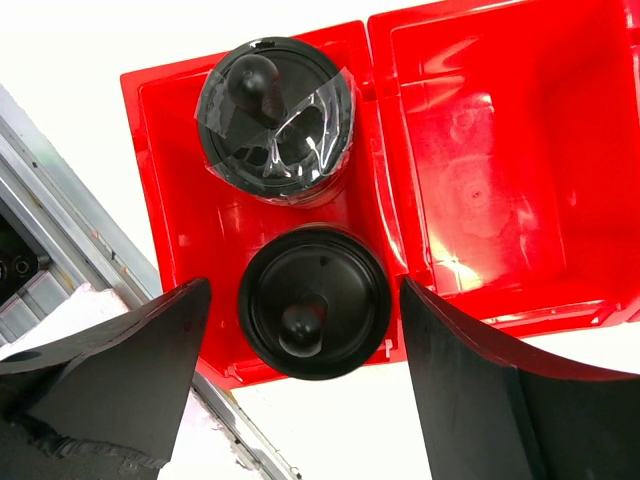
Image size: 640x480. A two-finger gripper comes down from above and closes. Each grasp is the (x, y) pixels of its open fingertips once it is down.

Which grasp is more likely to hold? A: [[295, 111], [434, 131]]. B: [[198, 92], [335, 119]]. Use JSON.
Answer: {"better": "B", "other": "finger_hits_object"}

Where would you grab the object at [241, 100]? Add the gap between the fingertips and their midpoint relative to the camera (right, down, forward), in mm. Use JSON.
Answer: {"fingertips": [[217, 133], [314, 82]], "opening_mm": 38, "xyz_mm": [-19, -48, 137]}

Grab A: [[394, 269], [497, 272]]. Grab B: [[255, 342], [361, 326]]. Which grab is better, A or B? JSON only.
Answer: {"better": "B", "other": "misses"}

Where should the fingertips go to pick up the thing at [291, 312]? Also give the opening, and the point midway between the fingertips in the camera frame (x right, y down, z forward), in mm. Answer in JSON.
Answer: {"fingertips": [[258, 310], [353, 319]], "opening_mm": 35, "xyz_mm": [-5, 25, 142]}

